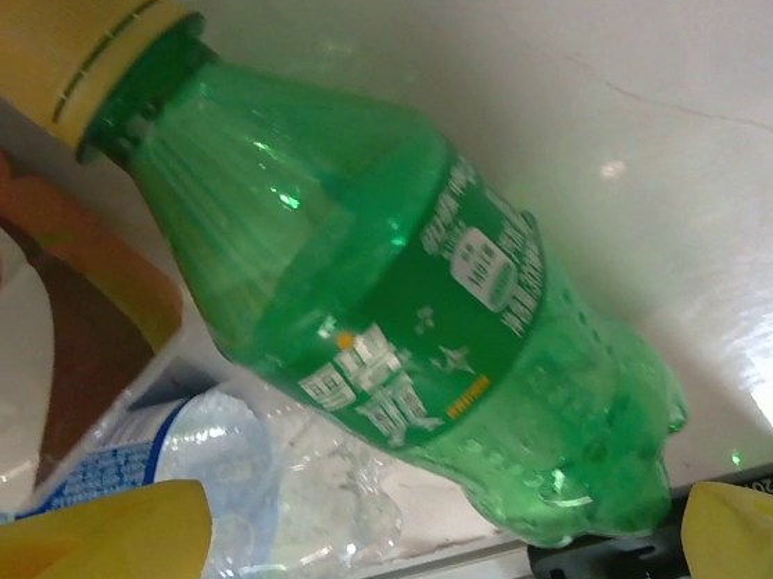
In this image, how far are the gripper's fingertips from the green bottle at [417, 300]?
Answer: 3.6 cm
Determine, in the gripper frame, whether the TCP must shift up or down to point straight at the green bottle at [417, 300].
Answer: up
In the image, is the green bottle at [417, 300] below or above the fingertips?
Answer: above
